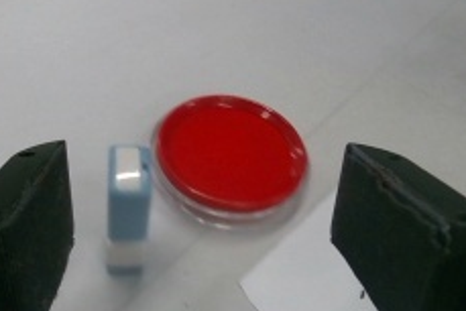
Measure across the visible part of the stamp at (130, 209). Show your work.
Actual size ≈ 1.4 cm
Edges: (109, 208), (149, 210)
Size in the image = √((149 − 109)² + (210 − 208)²) = 40 px
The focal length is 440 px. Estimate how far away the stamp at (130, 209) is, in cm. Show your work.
Distance = focal length × actual size ÷ size in the image = 440 × 1.4 ÷ 40 = 15.4 cm
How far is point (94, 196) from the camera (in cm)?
21.0
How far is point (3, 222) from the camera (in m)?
0.075
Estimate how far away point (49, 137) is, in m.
0.229
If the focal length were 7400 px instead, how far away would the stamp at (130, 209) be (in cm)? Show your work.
Distance = focal length × actual size ÷ size in the image = 7400 × 1.4 ÷ 40 = 259.0 cm
